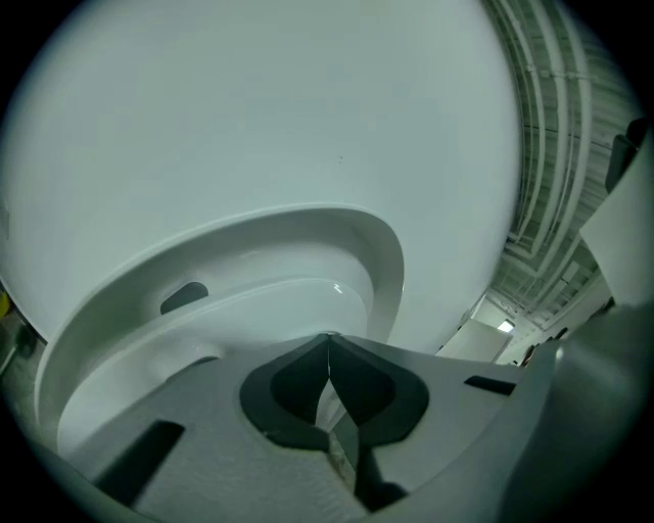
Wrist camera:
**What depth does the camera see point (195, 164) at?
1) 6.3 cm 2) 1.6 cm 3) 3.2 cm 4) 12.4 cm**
4

